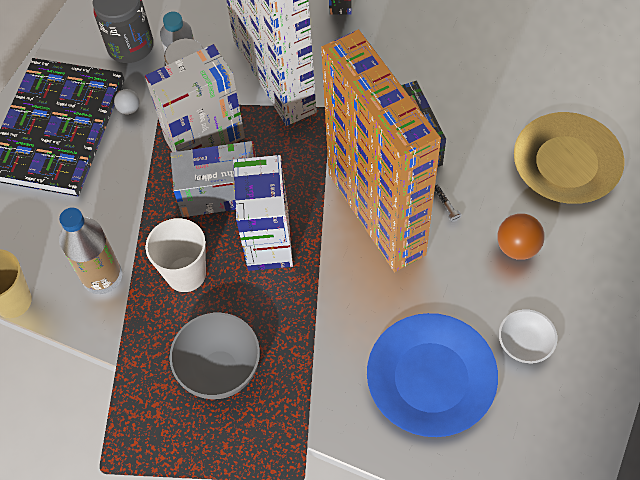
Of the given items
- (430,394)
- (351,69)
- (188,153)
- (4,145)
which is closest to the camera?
(351,69)

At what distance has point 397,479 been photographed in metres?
1.274

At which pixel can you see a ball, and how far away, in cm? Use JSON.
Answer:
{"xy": [520, 236], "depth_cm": 136.6}

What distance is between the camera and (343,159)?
1381mm

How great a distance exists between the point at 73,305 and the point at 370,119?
534 millimetres

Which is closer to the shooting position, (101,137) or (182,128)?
(182,128)

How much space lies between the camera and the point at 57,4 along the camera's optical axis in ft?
8.305

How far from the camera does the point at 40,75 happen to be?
1.587 metres

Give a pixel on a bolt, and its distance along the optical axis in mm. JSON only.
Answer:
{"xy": [448, 205], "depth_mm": 1449}

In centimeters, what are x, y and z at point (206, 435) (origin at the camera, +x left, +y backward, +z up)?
(15.3, -131.1, -26.3)

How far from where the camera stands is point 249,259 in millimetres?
1393

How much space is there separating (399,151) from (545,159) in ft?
1.396

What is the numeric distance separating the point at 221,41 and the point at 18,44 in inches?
41.21

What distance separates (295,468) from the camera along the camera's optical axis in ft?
4.215

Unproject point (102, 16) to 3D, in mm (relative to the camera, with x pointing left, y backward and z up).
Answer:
(340, -1521, 349)

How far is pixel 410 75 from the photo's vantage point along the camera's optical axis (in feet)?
5.193

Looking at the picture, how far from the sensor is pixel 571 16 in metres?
1.627

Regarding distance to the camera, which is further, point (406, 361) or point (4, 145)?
point (4, 145)

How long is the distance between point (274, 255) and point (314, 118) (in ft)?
0.898
